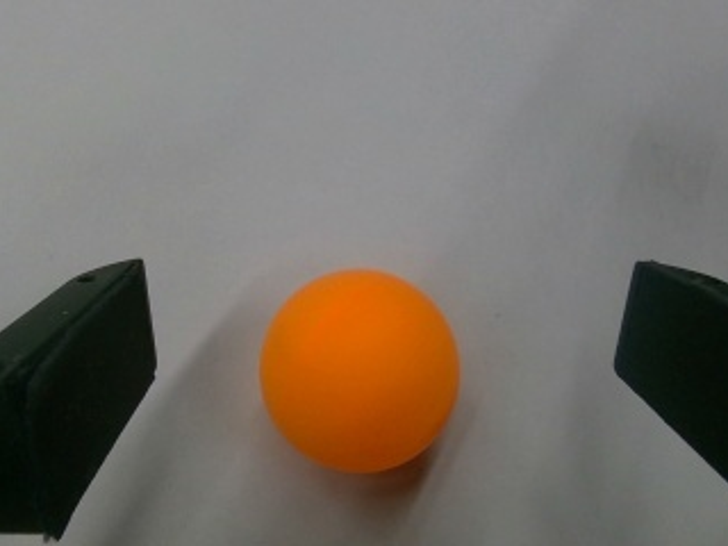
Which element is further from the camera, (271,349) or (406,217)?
(406,217)

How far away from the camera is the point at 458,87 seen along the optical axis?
185 mm

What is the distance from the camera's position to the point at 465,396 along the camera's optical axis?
12.4 cm

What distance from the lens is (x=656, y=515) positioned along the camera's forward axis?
117 mm

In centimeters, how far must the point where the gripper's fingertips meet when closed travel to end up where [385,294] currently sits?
2.1

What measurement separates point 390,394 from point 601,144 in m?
0.141

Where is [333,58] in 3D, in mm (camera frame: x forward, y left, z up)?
(182, 12, 80)

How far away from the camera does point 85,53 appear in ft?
0.529

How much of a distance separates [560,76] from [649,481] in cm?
14.9

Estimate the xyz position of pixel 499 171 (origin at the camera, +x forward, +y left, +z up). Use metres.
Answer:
(0.166, -0.045, 0.034)

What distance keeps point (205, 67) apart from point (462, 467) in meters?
0.150

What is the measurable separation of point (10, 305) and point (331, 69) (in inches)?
5.04

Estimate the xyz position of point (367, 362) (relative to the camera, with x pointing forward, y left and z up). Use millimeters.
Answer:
(86, 0, -16)

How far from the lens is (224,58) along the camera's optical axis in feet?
0.563

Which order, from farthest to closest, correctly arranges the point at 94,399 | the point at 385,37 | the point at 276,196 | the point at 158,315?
1. the point at 385,37
2. the point at 276,196
3. the point at 158,315
4. the point at 94,399

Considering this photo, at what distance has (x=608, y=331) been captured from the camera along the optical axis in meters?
0.142

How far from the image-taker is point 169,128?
0.151 metres

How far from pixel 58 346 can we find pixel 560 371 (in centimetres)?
11.7

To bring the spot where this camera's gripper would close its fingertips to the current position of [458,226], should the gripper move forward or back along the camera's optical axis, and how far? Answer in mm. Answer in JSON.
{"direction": "forward", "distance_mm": 39}

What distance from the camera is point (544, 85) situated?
194 mm

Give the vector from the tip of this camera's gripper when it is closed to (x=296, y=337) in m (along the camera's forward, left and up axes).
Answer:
(-0.023, 0.015, -0.006)

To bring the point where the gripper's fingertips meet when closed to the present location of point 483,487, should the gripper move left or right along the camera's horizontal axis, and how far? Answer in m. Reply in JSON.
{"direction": "right", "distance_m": 0.024}

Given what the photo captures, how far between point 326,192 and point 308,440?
81 millimetres

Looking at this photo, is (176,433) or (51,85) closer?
(176,433)

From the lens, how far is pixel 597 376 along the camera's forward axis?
13.4 centimetres

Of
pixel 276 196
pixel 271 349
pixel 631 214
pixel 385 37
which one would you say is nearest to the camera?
pixel 271 349

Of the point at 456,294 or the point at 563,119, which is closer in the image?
the point at 456,294
